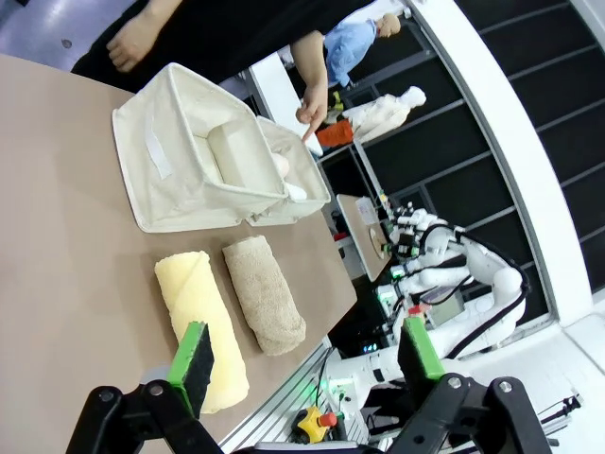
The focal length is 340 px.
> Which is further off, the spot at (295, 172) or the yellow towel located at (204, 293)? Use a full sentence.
Between the spot at (295, 172) and the yellow towel located at (204, 293), the object deeper in the scene is the spot at (295, 172).
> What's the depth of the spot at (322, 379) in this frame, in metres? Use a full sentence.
Looking through the camera, the spot at (322, 379) is about 1.029m away.
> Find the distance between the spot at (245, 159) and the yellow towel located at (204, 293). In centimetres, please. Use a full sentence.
The direct distance between the spot at (245, 159) and the yellow towel located at (204, 293) works out to 34.7cm.
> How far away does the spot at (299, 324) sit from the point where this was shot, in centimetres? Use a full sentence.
From where the picture was taken, the spot at (299, 324) is about 58.4cm away.
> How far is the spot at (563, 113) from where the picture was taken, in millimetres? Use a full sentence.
In this image, the depth of the spot at (563, 113) is roughly 3014mm.
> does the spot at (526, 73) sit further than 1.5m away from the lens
Yep.
